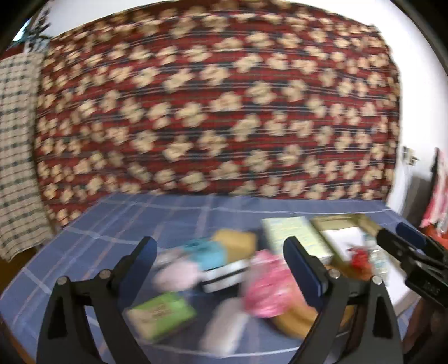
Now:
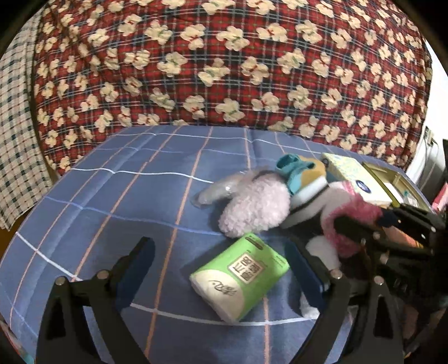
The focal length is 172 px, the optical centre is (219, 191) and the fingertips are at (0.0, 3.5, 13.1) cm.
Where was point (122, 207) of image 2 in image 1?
[102, 264]
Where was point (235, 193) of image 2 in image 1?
[168, 263]
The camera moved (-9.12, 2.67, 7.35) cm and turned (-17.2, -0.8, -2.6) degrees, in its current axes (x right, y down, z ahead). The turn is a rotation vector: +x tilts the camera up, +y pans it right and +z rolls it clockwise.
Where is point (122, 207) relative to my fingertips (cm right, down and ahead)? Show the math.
Same point in image 1: (102, 264)
Lens distortion: too large to triangulate
Estimated depth ≈ 19.0 cm
Right of the camera ≈ -12.1 cm
Down from the camera ≈ 2.0 cm
From the fingertips = (right, down, depth) - fingertips = (-12.1, 2.0, 19.0) - (0.0, 3.5, 13.1) = (-12.1, -1.5, 5.9) cm
Would closing now pinch that exact spot? no
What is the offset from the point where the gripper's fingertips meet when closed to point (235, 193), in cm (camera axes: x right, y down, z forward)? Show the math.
Same point in image 1: (168, 263)
Lens distortion: too large to triangulate
Estimated depth ≈ 17.4 cm
Right of the camera = (x - centre x) × depth / focal length = (235 - 219) × 17.4 / 172 = 1.6 cm
Down from the camera = (y - centre y) × depth / focal length = (193 - 191) × 17.4 / 172 = 0.2 cm
From the fingertips = (right, down, depth) - fingertips = (1.6, 0.2, 17.4) - (0.0, 3.5, 13.1) = (1.6, -3.3, 4.3) cm
Would closing now pinch that exact spot? no
